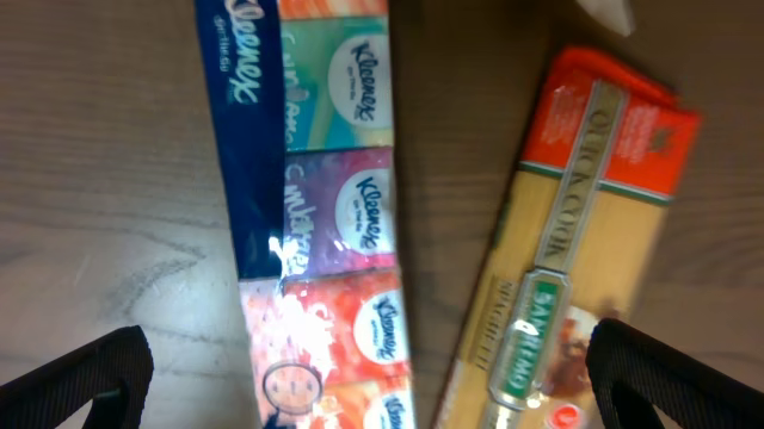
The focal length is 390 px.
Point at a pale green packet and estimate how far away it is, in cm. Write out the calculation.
Position in the image: (338, 85)
Edge pixels: (285, 86), (391, 81)
Apparent size = sqrt((391 - 285)^2 + (86 - 81)^2) = 106 px
True size ≈ 4.2 cm
Depth = focal length * true size / apparent size = 390 * 4.2 / 106 = 15.5 cm
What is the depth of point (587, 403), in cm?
21.8
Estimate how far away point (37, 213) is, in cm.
19.8
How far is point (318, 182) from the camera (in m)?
0.156
